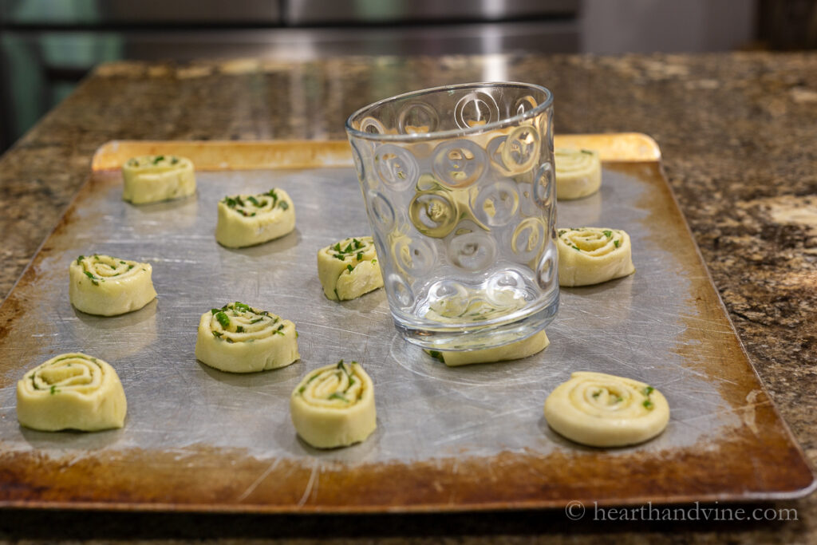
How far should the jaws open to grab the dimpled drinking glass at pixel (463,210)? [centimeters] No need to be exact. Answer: 8 cm.
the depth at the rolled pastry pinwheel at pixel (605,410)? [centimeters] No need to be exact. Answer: 53 cm.
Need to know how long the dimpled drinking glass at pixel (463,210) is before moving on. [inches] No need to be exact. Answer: 4 in.
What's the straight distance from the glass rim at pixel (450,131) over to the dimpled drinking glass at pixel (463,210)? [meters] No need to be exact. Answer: 0.03 m.
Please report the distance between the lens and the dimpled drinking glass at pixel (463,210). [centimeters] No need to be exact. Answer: 55 cm.
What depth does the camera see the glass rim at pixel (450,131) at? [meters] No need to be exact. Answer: 0.54 m.
